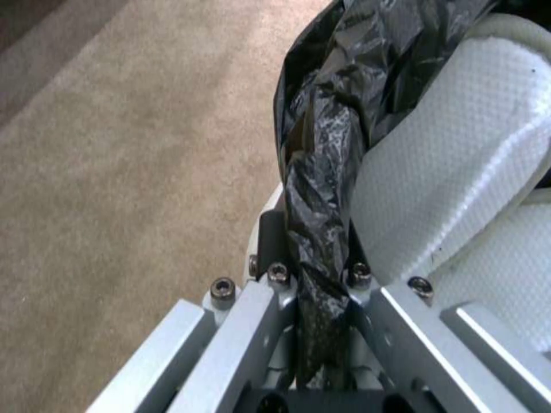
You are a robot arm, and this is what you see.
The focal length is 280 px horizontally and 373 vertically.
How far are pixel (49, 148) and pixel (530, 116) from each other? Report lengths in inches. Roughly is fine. about 26 in
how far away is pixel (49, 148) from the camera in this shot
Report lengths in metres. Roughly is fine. about 0.51 m
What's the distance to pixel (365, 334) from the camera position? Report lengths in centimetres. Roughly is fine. about 9 cm
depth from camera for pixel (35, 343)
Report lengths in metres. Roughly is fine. about 0.38 m
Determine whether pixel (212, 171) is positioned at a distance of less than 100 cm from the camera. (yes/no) yes
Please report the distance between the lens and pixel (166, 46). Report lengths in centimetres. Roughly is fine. about 68 cm
